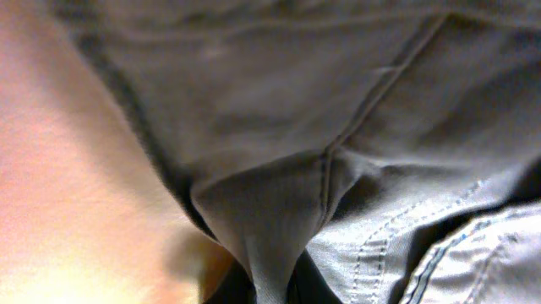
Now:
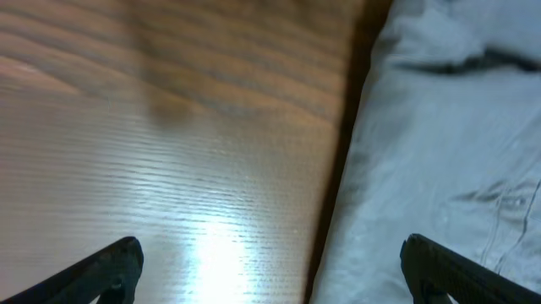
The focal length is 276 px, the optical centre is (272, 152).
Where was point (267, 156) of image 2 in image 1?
out of view
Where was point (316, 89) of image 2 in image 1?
out of view
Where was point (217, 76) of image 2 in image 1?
out of view
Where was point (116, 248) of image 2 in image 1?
on the gripper
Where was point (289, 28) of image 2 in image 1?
out of view
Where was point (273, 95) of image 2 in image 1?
out of view
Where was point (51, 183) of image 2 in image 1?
out of view
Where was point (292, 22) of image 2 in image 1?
out of view
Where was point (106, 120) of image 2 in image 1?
out of view
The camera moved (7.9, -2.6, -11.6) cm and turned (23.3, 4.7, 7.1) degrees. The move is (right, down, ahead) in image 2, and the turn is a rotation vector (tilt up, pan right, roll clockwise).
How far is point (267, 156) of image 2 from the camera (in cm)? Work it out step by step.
In image 1: out of view, so can't triangulate
Depth by eye ≈ 19.1 cm
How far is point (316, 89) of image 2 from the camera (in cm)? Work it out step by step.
In image 1: out of view, so can't triangulate
Depth by eye ≈ 18.6 cm
